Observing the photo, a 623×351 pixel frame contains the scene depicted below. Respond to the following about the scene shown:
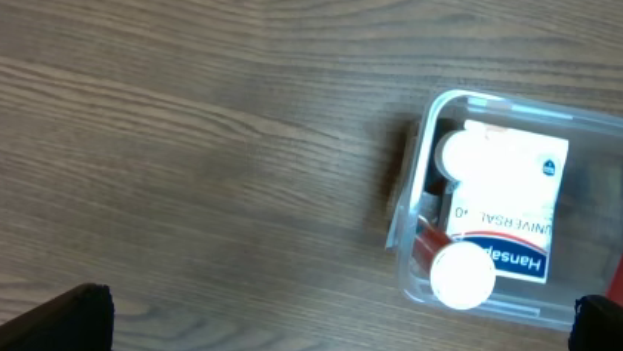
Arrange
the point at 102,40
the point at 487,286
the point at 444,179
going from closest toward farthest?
the point at 487,286
the point at 444,179
the point at 102,40

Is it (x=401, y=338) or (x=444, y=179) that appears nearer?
(x=444, y=179)

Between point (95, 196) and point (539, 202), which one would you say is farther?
point (95, 196)

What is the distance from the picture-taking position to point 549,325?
387 mm

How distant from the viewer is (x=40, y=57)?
0.38 meters

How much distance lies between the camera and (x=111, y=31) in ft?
1.23

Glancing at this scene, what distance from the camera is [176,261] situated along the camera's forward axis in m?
0.38

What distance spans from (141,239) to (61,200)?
0.221 feet

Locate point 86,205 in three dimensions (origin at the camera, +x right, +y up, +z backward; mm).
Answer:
(-172, -22, -380)

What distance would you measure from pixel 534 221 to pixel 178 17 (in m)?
0.31

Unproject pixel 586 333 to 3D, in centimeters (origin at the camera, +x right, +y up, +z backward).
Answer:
(5.2, -3.0, -8.9)

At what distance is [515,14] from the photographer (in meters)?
0.38

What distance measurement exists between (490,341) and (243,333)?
7.76 inches

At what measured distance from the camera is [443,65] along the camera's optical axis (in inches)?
14.95

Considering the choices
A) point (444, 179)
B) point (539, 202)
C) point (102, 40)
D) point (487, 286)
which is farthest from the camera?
point (102, 40)

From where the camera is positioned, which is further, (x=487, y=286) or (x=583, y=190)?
(x=583, y=190)

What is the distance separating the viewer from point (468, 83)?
38.0 cm

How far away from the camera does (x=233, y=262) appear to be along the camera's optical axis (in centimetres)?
38.3

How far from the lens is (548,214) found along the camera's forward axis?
1.108 ft

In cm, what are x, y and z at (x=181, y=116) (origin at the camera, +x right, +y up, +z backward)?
(-10.1, 4.7, -37.9)

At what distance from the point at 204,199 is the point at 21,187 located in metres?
0.14

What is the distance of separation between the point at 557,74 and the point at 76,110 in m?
0.39

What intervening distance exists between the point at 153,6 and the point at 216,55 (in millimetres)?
63
